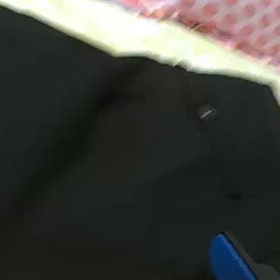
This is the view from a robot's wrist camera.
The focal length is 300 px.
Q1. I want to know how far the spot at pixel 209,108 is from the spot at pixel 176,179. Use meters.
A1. It comes to 0.079 metres.

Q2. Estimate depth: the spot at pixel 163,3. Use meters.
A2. Close to 0.472 metres.

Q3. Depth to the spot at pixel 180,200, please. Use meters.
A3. Its depth is about 0.165 metres.

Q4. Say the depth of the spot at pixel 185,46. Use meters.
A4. The camera is 0.412 metres from the spot at pixel 185,46.

